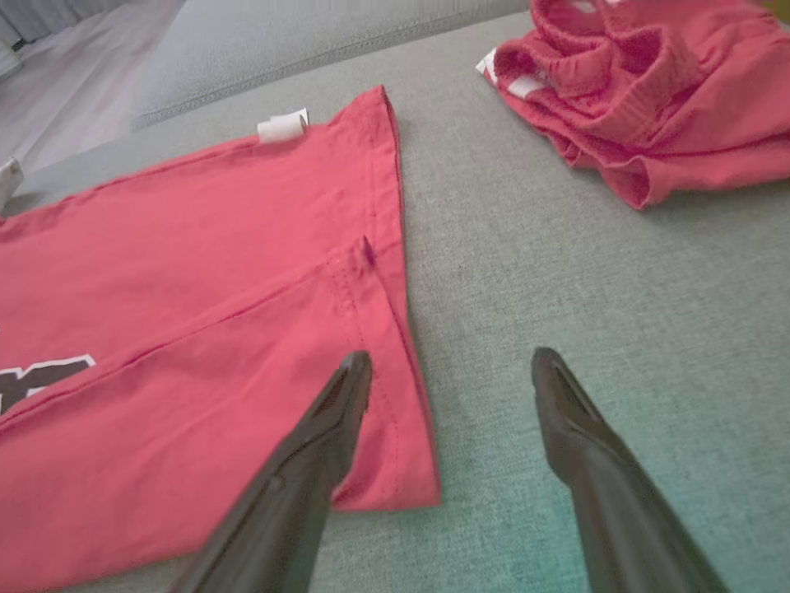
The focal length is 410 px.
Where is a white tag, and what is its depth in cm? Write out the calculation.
Location: (281, 128)
Endpoints: (258, 134), (307, 121)
Apparent size = sqrt((307 - 258)**2 + (134 - 121)**2) = 51 px
Real size ~ 2.9 cm
Depth = focal length * real size / apparent size = 410 * 2.9 / 51 = 23.3 cm
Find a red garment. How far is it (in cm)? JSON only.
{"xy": [183, 293], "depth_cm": 18.5}
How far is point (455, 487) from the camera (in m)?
0.130
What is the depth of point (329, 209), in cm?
20.0
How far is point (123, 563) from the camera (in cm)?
12.7
